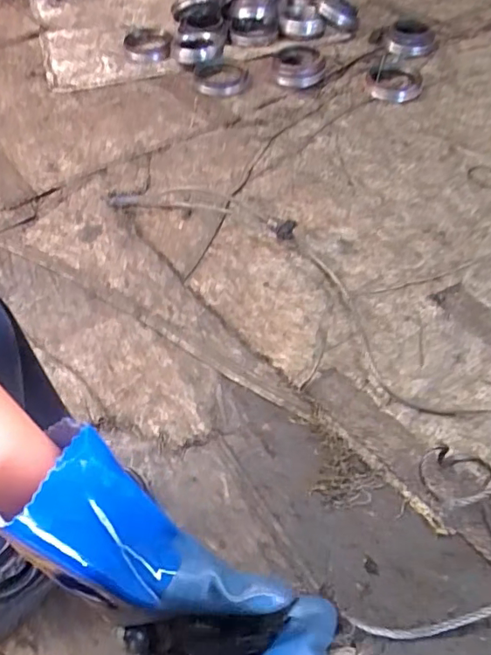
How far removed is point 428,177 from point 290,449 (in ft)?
2.389

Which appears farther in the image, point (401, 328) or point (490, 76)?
point (490, 76)

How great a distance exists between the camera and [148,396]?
2.793 ft

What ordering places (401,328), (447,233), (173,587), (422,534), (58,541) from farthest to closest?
(447,233) > (401,328) > (422,534) > (173,587) > (58,541)

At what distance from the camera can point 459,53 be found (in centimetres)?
146.5

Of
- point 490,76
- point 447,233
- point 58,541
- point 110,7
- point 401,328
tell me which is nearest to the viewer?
point 58,541

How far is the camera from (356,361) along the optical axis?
0.876m

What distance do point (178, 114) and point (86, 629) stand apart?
4.001ft

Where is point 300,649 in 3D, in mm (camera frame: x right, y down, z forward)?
(36, 210, 339)

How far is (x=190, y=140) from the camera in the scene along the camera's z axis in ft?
4.127

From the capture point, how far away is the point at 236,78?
142.9 cm

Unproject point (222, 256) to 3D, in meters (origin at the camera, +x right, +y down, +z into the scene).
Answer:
(-0.046, -0.142, 1.035)

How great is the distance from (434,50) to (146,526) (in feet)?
5.057

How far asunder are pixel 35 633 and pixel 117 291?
56.3cm

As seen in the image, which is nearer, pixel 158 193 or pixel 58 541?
pixel 58 541

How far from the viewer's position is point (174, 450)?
79.7 cm

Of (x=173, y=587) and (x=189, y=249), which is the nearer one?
(x=173, y=587)

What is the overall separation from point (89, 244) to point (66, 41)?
1.037 meters

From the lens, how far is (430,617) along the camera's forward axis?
65.0cm

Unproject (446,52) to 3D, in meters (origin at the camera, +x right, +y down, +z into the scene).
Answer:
(0.563, -0.768, 1.453)

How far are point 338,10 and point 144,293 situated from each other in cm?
111.6

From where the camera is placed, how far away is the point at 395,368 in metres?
0.866

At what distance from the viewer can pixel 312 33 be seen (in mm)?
1521
